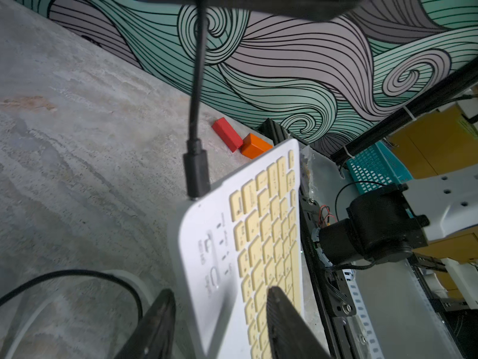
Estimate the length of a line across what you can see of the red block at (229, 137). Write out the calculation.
Real span: about 6.0 cm
Opposite edges: (216, 121), (238, 147)
Apparent span = sqrt((238 - 216)^2 + (147 - 121)^2) = 34 px
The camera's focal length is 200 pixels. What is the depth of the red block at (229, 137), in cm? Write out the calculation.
Depth = focal length * real span / apparent span = 200 * 6.0 / 34 = 35.3 cm
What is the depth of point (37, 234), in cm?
16.3
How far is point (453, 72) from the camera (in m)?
0.454
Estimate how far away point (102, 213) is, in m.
0.197
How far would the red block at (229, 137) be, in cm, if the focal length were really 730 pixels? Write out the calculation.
Depth = focal length * real span / apparent span = 730 * 6.0 / 34 = 128.8 cm
